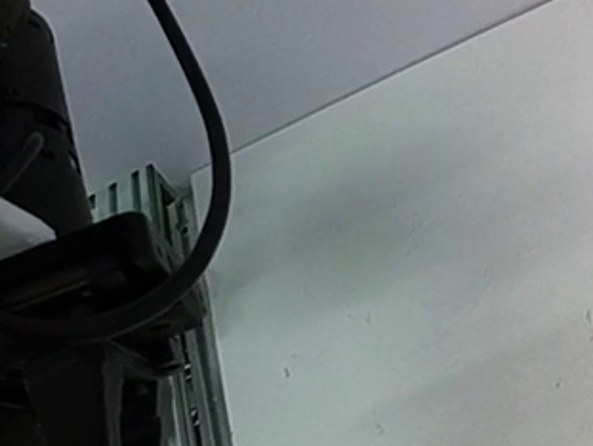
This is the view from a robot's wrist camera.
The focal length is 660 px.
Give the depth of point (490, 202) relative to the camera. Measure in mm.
~504 millimetres
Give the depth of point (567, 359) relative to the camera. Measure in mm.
~407 millimetres
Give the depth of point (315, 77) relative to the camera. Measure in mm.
~623 millimetres
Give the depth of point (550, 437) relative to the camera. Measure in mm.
~382 millimetres
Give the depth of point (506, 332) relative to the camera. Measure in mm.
~438 millimetres
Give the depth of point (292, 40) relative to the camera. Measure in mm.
~588 millimetres
